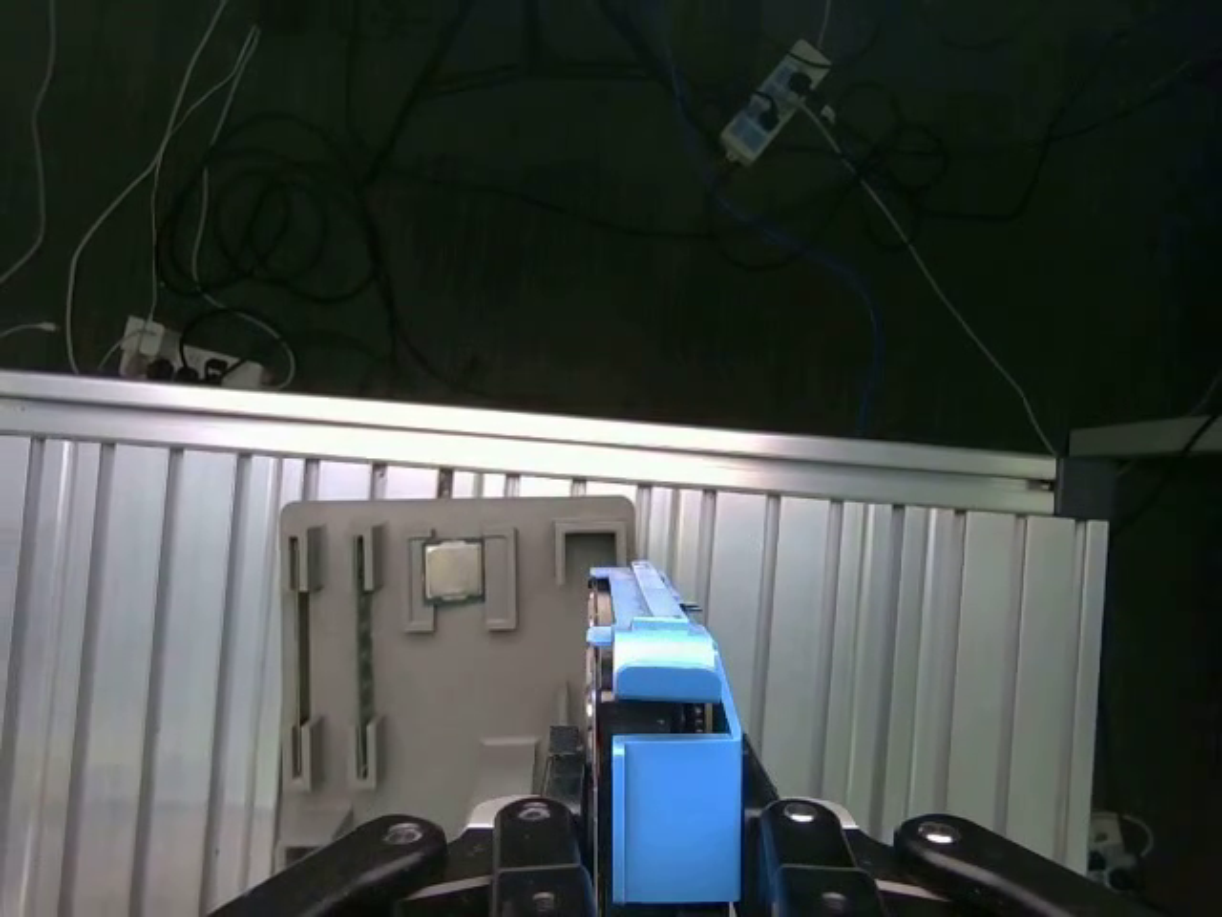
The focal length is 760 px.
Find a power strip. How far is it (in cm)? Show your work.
Position in the image: (757, 125)
Edge pixels: (729, 159), (816, 50)
Apparent span = √((816 - 729)² + (159 - 50)²) = 139 px
Real span ≈ 25.1 cm
Depth = focal length · real span / apparent span = 760 · 25.1 / 139 = 137.2 cm
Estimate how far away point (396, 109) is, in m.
1.284
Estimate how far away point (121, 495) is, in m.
0.441
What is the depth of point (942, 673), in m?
0.469
